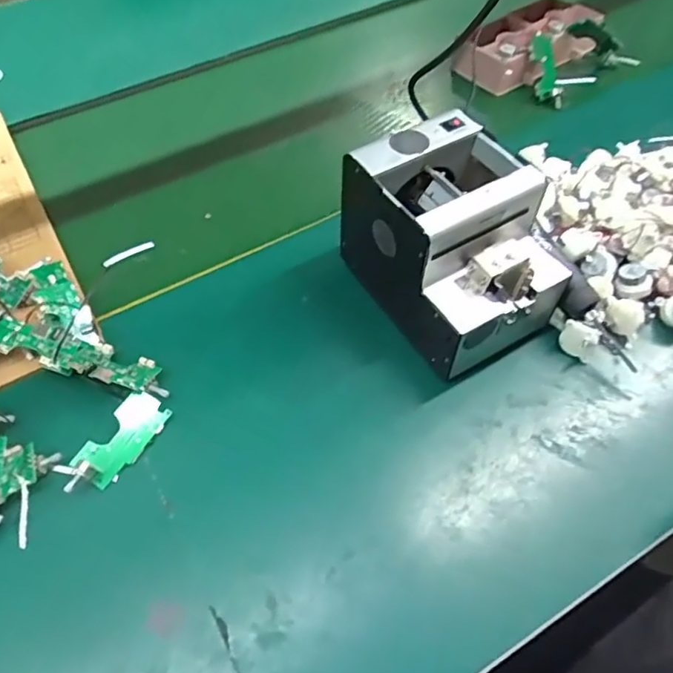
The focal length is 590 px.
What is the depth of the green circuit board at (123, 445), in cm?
50.2
